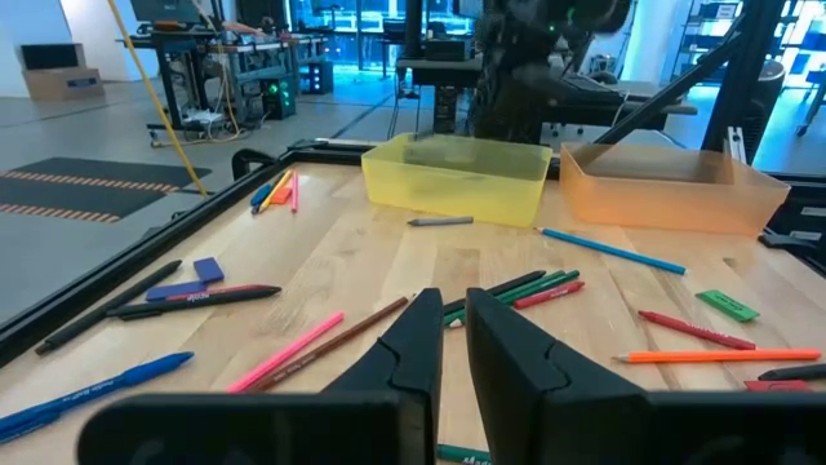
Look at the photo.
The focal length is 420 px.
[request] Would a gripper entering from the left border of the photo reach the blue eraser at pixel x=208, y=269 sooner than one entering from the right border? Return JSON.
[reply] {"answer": "yes"}
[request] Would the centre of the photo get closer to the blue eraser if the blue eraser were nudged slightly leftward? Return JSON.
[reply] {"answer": "no"}
